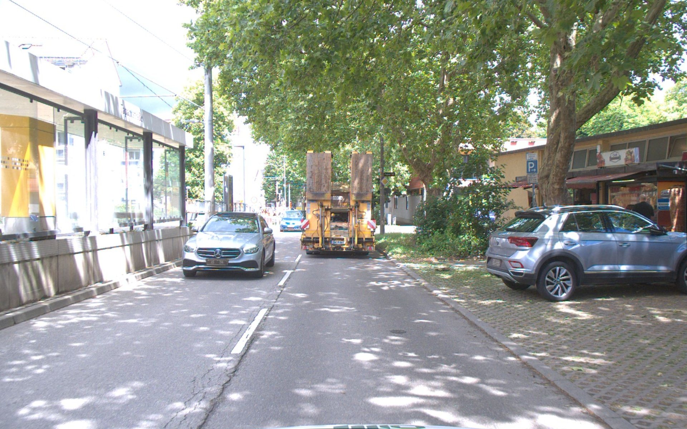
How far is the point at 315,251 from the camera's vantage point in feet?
63.6

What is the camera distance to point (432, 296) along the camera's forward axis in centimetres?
1114

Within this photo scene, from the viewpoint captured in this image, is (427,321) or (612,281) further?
(612,281)

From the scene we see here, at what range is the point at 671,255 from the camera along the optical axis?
1006 centimetres

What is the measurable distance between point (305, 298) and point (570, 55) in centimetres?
653

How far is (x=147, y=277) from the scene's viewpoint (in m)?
13.1

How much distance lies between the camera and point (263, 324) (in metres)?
8.15

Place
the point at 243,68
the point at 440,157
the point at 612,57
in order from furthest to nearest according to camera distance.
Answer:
the point at 440,157 → the point at 243,68 → the point at 612,57

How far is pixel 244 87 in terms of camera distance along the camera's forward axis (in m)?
22.7

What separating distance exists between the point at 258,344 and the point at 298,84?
18.6 feet

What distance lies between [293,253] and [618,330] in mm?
16040

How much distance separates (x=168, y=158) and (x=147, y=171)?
6.53ft

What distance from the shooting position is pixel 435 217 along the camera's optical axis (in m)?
22.6

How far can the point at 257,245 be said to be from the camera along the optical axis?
13.8m

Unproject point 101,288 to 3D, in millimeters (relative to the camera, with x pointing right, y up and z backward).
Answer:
(-4568, -1363, -10668)

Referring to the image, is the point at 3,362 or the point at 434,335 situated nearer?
the point at 3,362

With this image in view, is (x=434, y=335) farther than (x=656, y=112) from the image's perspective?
No

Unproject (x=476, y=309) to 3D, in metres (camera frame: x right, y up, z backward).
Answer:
(2.09, -1.54, -9.49)

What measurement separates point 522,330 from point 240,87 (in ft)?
62.1

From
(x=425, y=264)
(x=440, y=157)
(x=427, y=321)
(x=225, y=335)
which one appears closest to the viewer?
(x=225, y=335)

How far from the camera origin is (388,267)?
664 inches

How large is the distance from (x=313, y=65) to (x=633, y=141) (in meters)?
15.5

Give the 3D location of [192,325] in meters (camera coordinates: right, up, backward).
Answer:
(-2.17, -1.51, -8.01)
